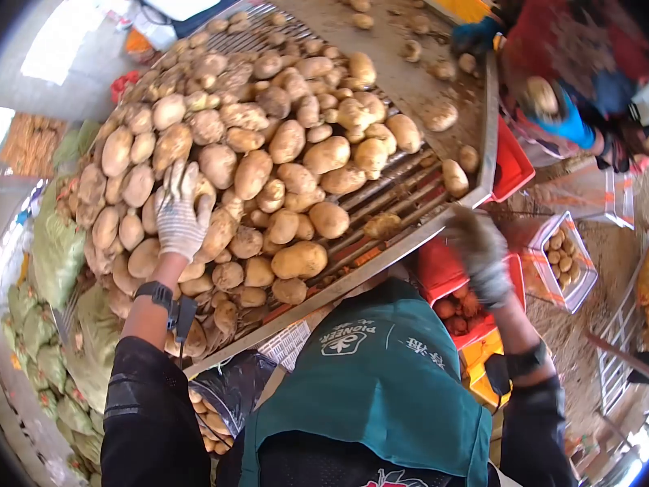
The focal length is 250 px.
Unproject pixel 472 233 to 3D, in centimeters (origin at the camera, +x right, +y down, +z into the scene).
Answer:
(19.1, -1.5, 28.1)

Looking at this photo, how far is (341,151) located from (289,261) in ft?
0.696

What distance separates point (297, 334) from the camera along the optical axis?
3.887 ft

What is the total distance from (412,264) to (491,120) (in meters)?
0.708

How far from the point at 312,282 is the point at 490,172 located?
1.388ft

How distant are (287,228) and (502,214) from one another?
118.4cm

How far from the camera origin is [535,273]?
0.582 m

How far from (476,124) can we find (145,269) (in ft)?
2.456

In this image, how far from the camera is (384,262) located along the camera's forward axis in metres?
0.432

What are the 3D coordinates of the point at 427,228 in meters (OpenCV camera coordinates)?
(0.183, -0.027, 0.415)

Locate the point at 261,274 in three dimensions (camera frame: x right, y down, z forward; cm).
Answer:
(-12.1, 5.9, 46.8)

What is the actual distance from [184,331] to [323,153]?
36.3cm

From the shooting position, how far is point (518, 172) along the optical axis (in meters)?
0.588

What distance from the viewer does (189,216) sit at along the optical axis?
14.30 inches

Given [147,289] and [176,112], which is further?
[176,112]

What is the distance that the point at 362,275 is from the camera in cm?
43.8

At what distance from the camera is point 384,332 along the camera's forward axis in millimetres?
332

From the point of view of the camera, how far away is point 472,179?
412mm

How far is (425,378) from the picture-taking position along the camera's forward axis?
0.733 ft
